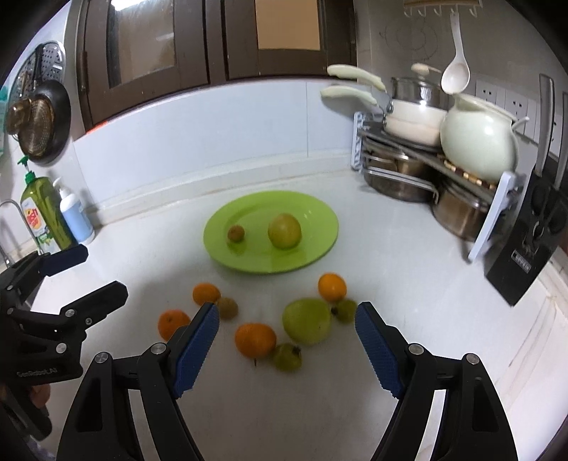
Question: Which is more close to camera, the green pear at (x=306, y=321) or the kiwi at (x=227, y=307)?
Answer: The green pear.

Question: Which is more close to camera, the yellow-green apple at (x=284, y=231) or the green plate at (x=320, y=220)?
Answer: The yellow-green apple.

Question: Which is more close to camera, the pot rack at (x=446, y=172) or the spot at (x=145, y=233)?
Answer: The pot rack at (x=446, y=172).

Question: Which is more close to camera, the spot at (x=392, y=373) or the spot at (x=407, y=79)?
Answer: The spot at (x=392, y=373).

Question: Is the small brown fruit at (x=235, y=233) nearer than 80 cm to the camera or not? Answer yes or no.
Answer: Yes.

